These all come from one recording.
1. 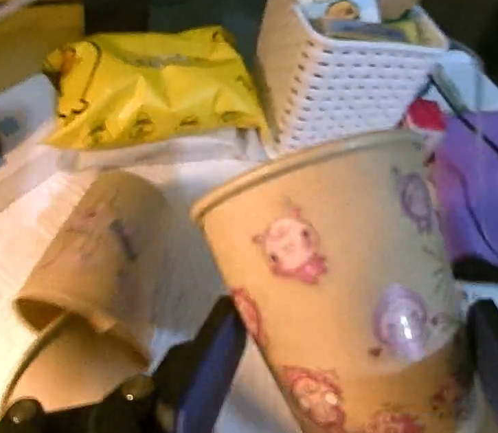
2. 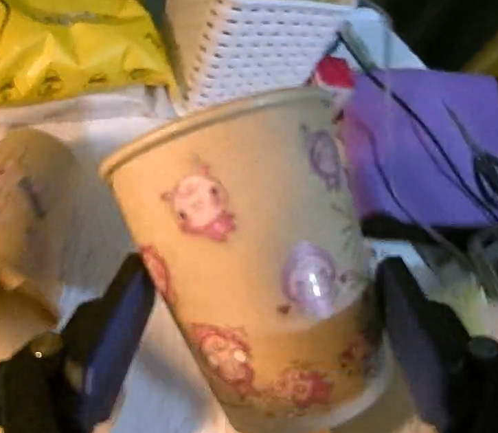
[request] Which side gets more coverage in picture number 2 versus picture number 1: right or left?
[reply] Right.
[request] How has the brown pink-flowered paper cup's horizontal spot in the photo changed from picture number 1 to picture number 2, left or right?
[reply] Left.
